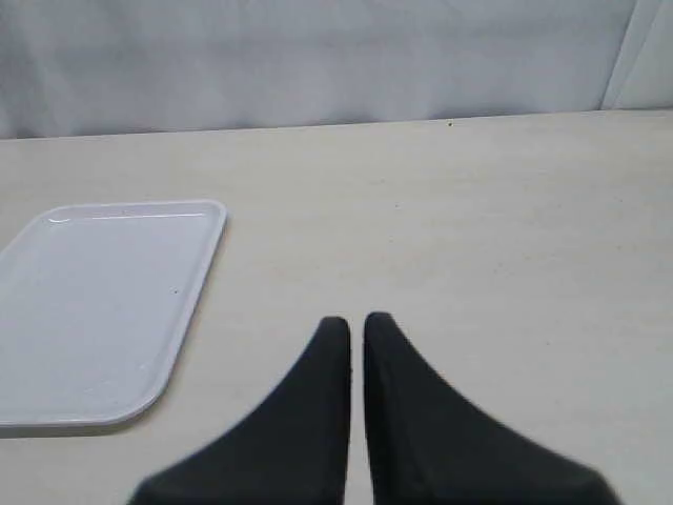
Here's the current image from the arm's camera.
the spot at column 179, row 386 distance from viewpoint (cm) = 37.4
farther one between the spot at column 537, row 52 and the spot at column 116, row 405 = spot at column 537, row 52
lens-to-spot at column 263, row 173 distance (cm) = 63.1
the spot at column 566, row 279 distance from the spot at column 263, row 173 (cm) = 35.8
